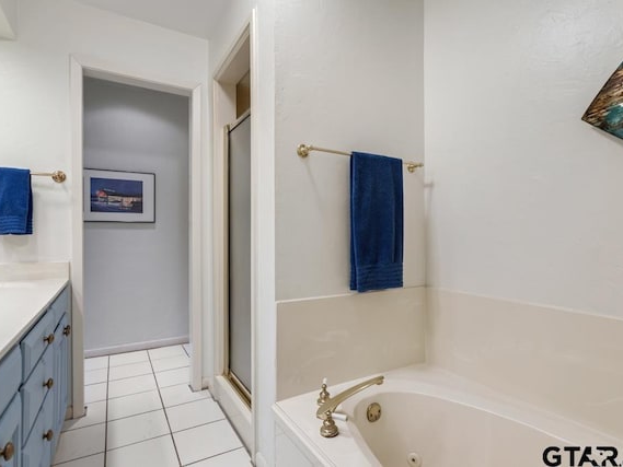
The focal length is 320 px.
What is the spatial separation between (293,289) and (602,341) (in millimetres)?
1088

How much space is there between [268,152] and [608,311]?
1.34 metres

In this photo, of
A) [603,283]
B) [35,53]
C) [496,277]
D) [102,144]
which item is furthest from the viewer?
[102,144]

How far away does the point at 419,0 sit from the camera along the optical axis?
173 cm

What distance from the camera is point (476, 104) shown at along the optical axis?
4.91 feet

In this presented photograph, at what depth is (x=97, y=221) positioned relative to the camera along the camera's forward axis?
2.76 metres

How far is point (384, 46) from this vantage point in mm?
1598

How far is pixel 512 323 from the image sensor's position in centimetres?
137

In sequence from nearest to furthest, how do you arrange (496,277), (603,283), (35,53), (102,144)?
1. (603,283)
2. (496,277)
3. (35,53)
4. (102,144)

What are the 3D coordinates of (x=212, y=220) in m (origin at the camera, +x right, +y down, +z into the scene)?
(-0.67, -0.09, 2.16)

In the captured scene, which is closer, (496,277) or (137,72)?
(496,277)

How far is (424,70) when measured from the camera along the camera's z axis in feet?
5.68

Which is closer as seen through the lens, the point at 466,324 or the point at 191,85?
the point at 466,324

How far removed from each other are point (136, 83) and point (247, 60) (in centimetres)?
82

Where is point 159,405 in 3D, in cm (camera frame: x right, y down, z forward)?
(-99, 111, 205)

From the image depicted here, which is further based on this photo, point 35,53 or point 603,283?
point 35,53

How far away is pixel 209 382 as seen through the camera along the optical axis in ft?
7.44

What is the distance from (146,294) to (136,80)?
1858 millimetres

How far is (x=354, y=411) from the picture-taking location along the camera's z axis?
50.7 inches

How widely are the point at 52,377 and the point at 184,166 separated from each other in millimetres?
2178

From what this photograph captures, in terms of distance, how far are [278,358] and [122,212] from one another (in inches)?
90.8

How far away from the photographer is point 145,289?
2.96 meters

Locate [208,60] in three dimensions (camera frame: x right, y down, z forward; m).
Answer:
(-0.73, -1.22, 2.25)
